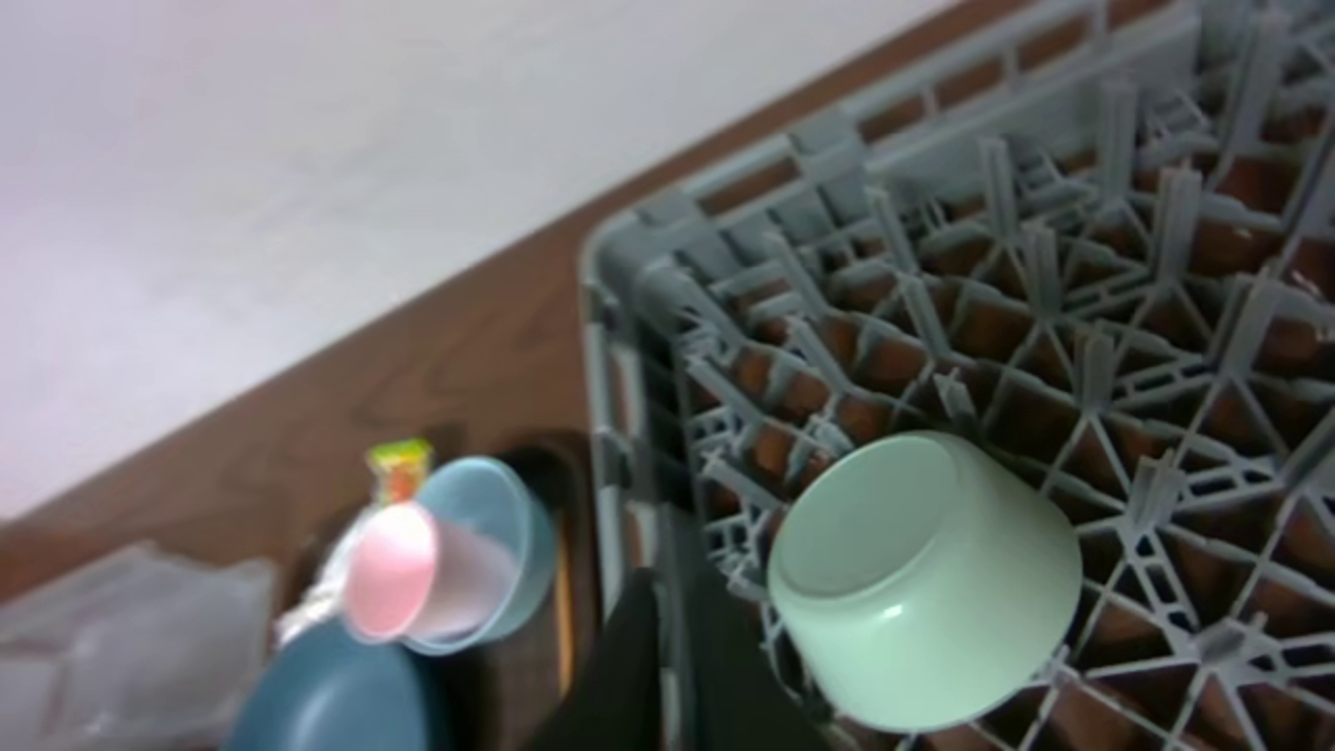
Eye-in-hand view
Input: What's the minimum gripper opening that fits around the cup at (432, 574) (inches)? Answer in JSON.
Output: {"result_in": 2.5}
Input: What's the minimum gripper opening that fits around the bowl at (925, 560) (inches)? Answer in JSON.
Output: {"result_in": 4.2}
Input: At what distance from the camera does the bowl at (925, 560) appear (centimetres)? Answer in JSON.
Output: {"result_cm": 24.3}
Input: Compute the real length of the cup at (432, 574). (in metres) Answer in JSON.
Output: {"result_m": 0.092}
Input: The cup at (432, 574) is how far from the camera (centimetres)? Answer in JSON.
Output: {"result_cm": 37.0}
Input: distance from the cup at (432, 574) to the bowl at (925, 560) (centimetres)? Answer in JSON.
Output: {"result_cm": 25.8}
